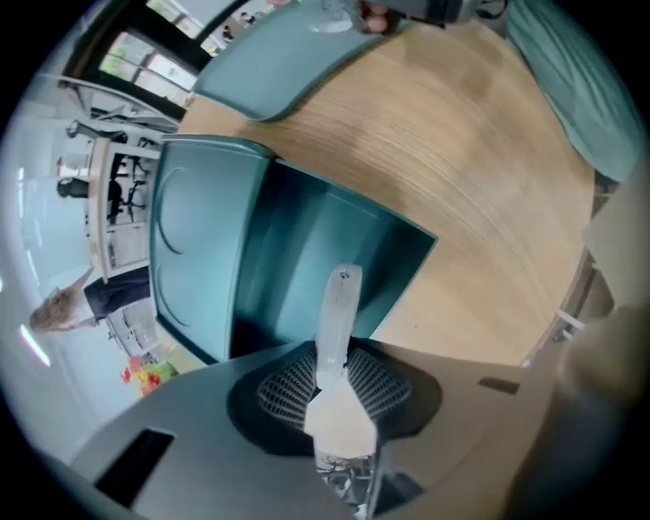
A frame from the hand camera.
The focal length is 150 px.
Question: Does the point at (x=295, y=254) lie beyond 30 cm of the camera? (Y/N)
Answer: N.

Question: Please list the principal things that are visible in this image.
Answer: Visible are a teal container, a teal tray-like object, a wooden tabletop, part of a gripper, a person with long hair, windows and some brightly coloured flowers.

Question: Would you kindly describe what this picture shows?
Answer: The picture shows a wide-angle view from a gripper held over an open teal container on a wooden surface, with a bright room and a person in the background.

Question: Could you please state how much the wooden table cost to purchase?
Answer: The purchase price of the table cannot be determined from the photo.

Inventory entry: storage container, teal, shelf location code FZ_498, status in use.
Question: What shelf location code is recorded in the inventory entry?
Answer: The recorded shelf location code is FZ_498.

